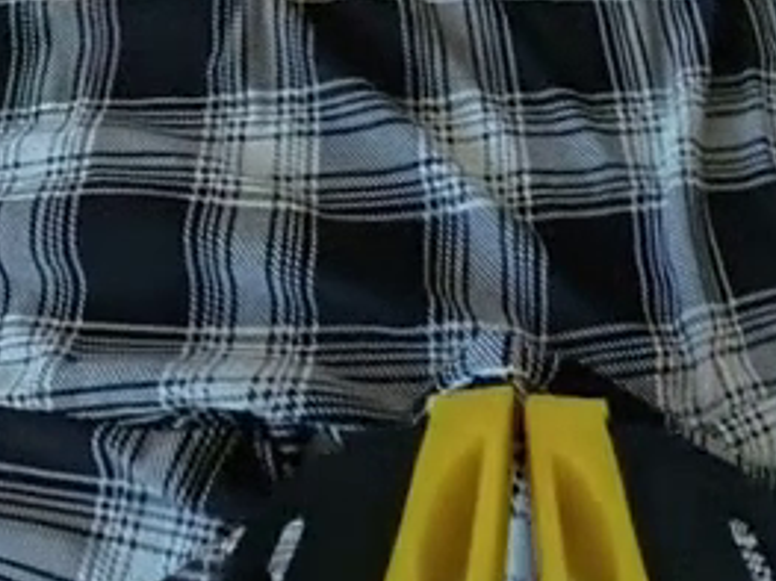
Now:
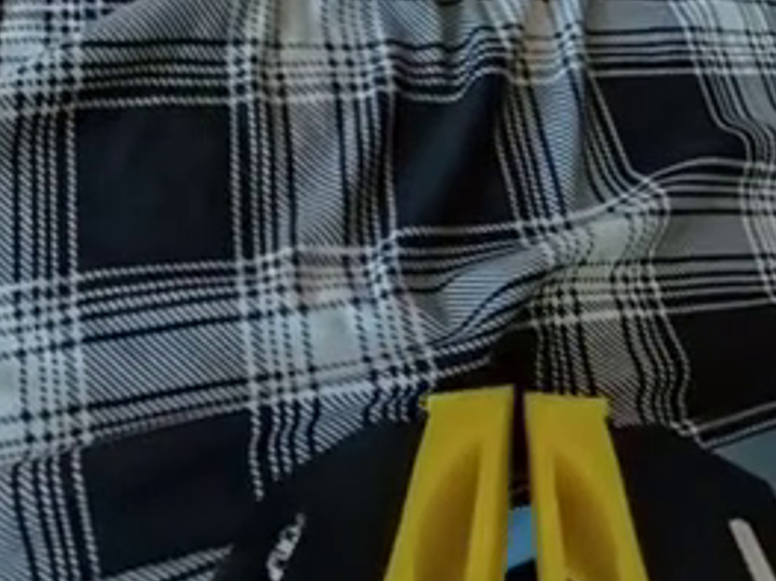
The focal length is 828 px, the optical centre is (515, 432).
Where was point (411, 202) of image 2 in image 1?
out of view
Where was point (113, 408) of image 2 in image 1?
out of view
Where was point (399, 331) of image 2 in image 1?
out of view
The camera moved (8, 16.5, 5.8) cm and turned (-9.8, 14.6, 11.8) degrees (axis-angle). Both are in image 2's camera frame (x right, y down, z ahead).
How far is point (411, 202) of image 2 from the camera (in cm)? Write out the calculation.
In image 1: out of view, so can't triangulate
Depth ≈ 18.8 cm
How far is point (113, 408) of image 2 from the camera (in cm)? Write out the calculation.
In image 1: out of view, so can't triangulate
Depth ≈ 15.8 cm
